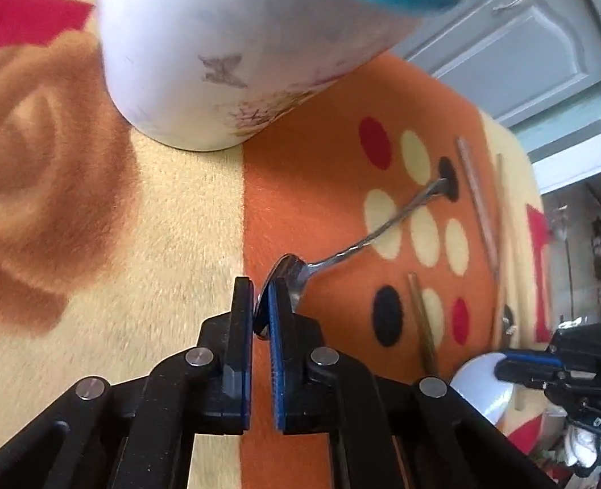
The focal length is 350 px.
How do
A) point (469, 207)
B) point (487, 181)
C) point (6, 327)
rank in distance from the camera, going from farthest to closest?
1. point (487, 181)
2. point (469, 207)
3. point (6, 327)

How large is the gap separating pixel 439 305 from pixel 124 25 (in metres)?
0.229

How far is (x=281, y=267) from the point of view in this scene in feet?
0.459

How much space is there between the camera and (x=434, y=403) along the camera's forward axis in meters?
0.070

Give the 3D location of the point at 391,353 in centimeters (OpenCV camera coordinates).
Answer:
(5.3, 6.3, 19.1)

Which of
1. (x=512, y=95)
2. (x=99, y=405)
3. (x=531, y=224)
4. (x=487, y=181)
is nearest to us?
(x=99, y=405)

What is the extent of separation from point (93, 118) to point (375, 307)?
171mm

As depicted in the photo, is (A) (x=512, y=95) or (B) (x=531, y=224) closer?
(B) (x=531, y=224)

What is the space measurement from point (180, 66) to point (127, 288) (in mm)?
86

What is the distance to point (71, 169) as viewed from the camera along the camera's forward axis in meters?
0.118

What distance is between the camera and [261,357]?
0.150 m

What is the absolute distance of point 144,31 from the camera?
0.074 m

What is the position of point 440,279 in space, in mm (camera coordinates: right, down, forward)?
(96, 25, 227)

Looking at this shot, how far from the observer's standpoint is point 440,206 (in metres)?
0.242

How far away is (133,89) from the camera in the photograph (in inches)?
4.20

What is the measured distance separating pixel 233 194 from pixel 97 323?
3.23 inches

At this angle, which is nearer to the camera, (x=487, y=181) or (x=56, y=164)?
(x=56, y=164)

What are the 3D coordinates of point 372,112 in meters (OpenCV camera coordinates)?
(0.050, -0.086, 0.220)

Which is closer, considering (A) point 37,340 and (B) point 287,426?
(B) point 287,426

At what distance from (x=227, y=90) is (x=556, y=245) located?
215.2 centimetres

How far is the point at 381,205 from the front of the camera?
0.679 ft

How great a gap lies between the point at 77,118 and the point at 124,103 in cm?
2.5

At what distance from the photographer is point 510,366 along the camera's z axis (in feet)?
0.630
